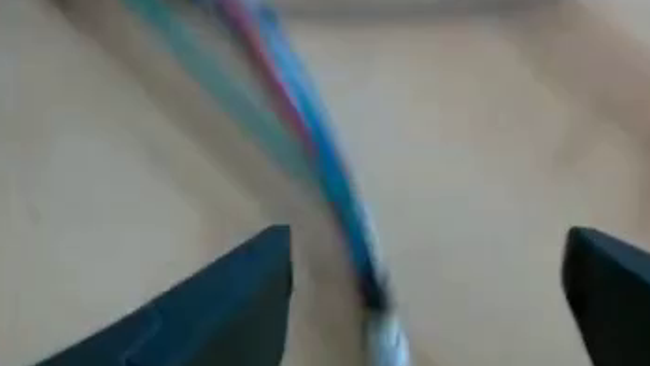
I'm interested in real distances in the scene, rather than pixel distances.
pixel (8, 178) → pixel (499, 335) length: 0.132 m
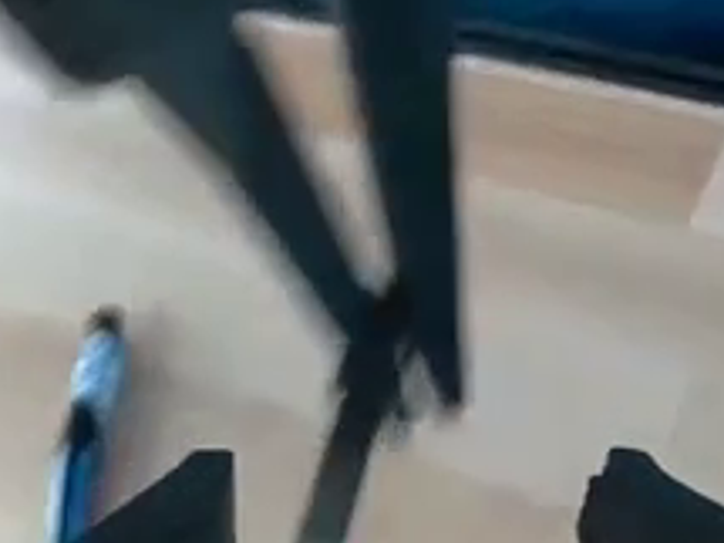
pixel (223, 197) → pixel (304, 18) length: 0.089 m
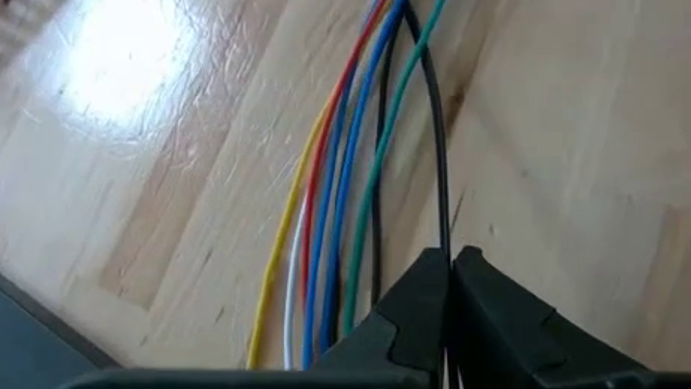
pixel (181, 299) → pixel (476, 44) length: 0.134 m
